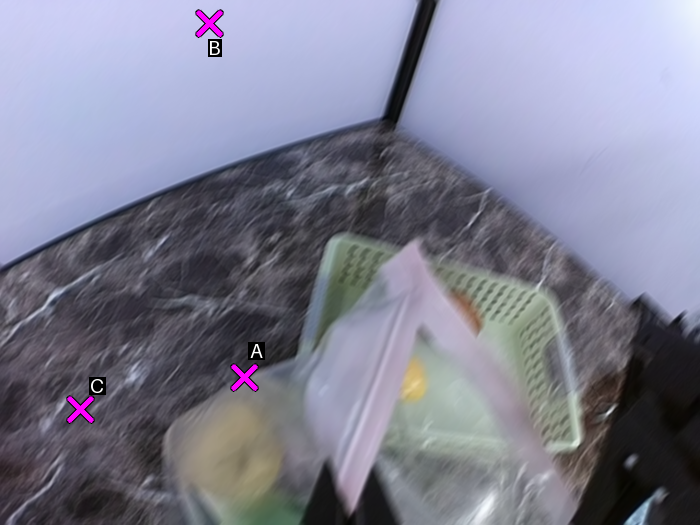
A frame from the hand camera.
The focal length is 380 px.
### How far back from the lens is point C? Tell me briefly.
Approximately 296 millimeters.

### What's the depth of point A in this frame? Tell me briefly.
368 millimeters, roughly.

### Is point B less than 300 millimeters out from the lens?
No

